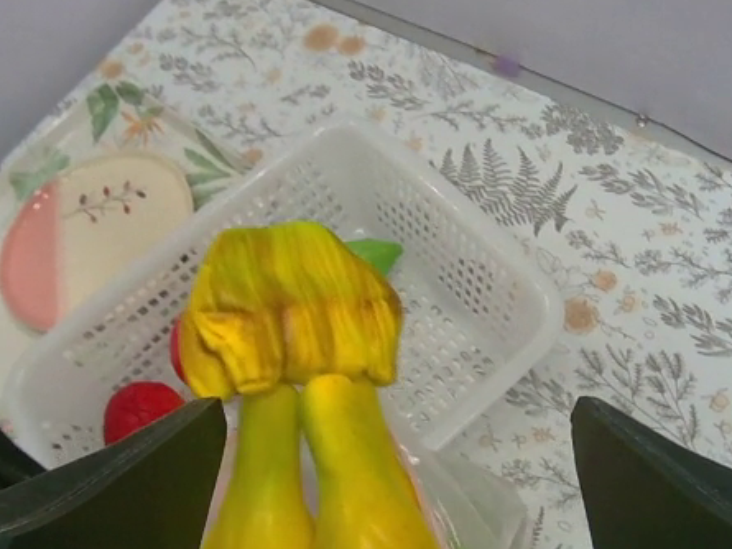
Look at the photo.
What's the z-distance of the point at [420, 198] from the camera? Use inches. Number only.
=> 19.0
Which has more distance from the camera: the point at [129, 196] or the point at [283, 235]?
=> point at [129, 196]
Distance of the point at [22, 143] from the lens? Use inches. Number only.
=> 30.2
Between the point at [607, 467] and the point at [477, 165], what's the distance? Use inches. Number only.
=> 19.7
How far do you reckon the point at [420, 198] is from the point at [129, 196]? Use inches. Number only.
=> 13.2
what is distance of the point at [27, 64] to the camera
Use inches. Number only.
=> 31.0
